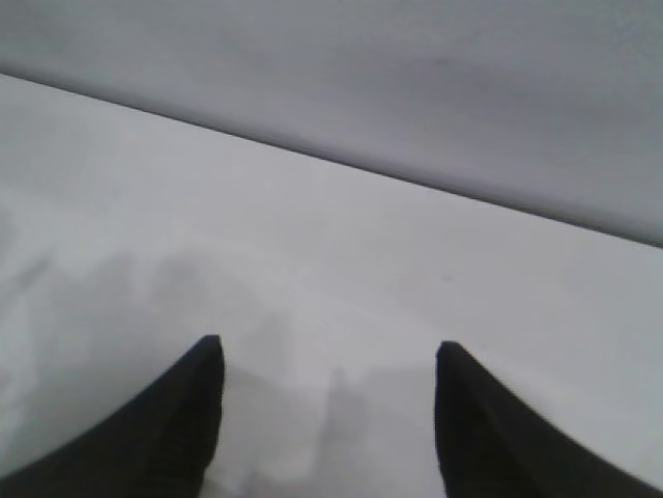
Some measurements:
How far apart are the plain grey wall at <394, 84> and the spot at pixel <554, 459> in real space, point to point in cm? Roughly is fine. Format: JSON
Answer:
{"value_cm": 24}
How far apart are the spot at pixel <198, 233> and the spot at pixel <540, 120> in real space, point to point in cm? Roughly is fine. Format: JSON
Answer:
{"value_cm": 18}
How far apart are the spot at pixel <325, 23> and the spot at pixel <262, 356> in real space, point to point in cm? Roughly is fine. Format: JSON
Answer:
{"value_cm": 17}
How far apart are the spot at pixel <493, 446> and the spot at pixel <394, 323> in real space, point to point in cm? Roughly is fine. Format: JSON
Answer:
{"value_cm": 15}
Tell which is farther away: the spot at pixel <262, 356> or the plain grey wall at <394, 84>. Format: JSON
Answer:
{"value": "plain grey wall at <394, 84>"}
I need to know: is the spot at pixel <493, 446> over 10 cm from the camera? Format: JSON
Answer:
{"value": false}
